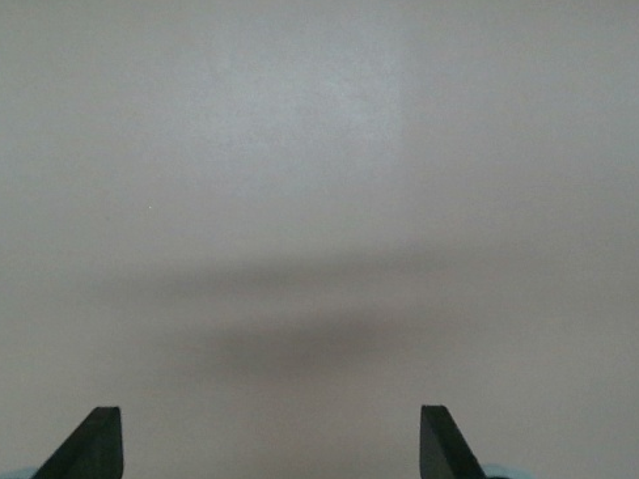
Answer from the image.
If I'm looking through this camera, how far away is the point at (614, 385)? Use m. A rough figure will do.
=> 0.58 metres.
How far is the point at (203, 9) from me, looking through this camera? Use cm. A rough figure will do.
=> 51 centimetres.
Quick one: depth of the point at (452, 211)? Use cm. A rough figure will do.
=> 55 centimetres.
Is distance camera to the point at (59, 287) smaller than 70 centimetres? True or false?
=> True.
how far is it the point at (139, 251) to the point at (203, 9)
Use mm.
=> 263 millimetres.
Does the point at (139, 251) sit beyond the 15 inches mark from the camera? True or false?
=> True.
